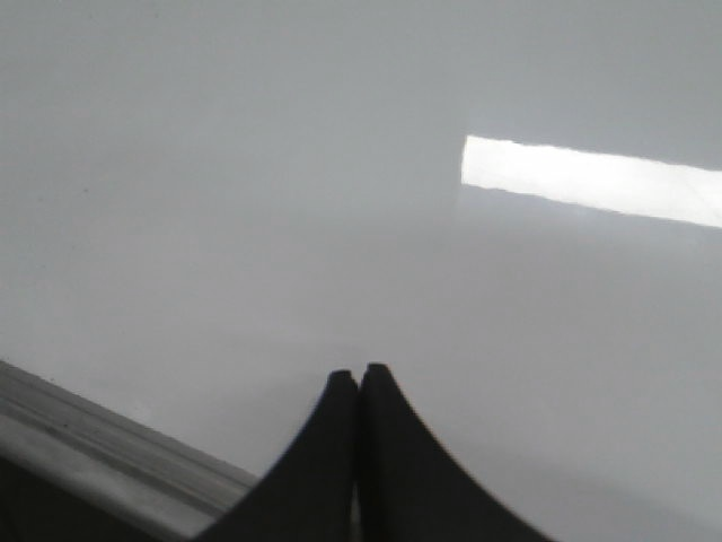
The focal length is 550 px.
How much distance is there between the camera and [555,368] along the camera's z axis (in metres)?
0.14

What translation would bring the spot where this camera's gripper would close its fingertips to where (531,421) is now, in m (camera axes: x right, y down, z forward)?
(0.041, 0.008, 0.020)

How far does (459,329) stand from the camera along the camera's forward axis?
146mm

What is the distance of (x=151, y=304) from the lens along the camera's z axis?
166mm

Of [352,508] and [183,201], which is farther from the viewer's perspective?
[183,201]

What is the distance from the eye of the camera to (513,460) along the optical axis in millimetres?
136

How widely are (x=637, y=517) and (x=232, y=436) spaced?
4.00 inches

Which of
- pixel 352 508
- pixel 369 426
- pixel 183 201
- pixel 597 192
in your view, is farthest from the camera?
pixel 183 201

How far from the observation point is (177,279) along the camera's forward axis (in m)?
0.17

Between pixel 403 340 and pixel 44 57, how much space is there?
16.6cm

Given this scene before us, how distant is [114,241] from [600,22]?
0.538 feet

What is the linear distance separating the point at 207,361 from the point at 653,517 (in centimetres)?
11.9

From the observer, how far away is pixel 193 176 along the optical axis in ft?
0.58

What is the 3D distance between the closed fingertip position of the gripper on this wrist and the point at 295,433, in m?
0.04

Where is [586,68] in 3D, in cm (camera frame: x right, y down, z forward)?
(6.5, -5.6, 16.5)

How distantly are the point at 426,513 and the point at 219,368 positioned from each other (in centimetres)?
10.4

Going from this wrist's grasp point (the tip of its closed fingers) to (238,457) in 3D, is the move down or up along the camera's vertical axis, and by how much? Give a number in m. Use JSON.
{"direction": "down", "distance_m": 0.021}

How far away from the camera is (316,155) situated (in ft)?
0.55

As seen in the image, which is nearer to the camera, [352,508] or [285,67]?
[352,508]

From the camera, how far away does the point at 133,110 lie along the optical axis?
0.19 meters

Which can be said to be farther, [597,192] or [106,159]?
[106,159]

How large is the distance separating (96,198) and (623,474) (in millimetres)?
171

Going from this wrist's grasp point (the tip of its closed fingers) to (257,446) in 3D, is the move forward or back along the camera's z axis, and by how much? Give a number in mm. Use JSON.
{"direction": "forward", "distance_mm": 31}

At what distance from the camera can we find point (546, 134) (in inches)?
6.25

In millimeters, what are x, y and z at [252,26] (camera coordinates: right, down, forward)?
(-38, -78, 186)

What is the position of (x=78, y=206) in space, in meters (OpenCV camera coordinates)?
(-0.093, -0.017, 0.181)

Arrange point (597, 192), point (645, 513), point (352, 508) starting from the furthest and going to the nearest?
point (597, 192), point (645, 513), point (352, 508)
